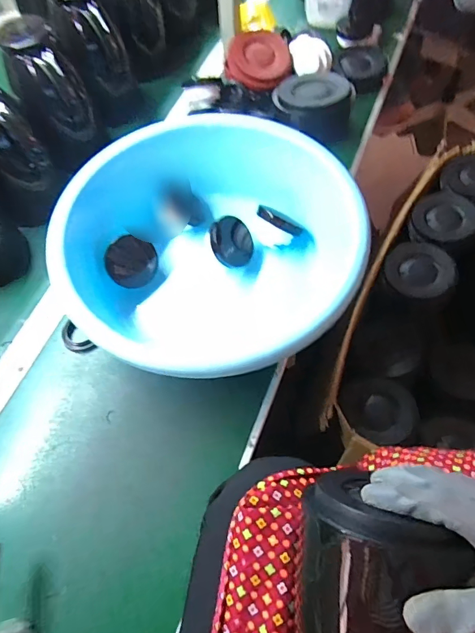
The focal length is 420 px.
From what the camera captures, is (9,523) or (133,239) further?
(133,239)

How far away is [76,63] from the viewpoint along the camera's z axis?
0.680m

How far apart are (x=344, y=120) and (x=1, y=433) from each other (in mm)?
739

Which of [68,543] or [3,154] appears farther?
[3,154]

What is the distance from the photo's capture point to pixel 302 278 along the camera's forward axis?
623 mm

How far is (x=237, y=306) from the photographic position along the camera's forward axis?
0.620m

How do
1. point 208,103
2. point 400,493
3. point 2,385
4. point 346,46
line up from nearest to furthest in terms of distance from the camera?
point 400,493
point 2,385
point 208,103
point 346,46

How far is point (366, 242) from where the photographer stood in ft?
1.639

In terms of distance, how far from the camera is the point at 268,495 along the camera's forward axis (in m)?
0.387

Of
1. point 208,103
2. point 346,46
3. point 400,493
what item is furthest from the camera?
point 346,46

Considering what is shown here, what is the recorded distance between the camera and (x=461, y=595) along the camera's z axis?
25.1 cm

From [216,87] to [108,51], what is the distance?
0.638 feet

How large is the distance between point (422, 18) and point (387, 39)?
1.736 ft

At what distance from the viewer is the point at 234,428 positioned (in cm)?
54.0

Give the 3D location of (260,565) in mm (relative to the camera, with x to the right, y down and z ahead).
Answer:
(20, 211, 359)

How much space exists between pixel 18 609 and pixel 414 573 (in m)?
0.421

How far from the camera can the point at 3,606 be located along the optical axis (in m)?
0.462

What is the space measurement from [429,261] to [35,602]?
0.715 m

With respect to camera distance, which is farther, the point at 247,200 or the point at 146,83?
the point at 146,83

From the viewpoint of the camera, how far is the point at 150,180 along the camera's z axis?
2.038ft

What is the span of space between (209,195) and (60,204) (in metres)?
0.221

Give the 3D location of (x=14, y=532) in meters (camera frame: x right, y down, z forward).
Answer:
(-0.261, 0.253, 0.496)

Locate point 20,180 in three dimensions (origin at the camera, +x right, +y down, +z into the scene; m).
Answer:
(-0.335, -0.209, 0.652)
